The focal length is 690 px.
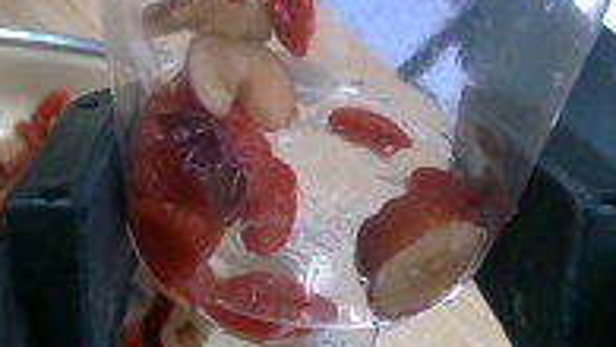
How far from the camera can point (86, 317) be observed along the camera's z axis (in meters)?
0.074

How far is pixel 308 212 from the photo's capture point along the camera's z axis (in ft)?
0.252

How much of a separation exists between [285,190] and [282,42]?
1.7cm

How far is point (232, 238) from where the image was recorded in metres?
0.078

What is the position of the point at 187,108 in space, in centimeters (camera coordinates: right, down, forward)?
(-1.3, -0.7, 7.1)

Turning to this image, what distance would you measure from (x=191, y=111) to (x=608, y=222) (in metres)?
0.045

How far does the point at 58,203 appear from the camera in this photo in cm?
7.0

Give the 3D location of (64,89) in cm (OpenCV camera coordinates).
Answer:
(-6.9, -2.3, 18.6)

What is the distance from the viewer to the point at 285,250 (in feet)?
0.259

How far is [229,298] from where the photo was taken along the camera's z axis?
0.082 m

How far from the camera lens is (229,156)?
73 mm

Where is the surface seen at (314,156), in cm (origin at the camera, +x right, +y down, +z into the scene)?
(0.0, -0.2, 7.3)

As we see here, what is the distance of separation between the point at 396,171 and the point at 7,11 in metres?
0.316

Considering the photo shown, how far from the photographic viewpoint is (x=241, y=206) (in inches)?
2.99

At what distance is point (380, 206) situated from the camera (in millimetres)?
77
